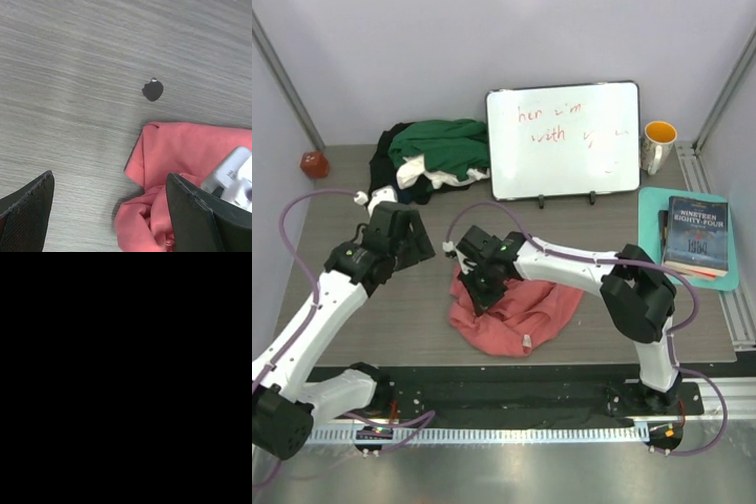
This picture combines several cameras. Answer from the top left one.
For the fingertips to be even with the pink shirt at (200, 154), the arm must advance 115 millimetres.
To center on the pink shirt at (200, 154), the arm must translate right.
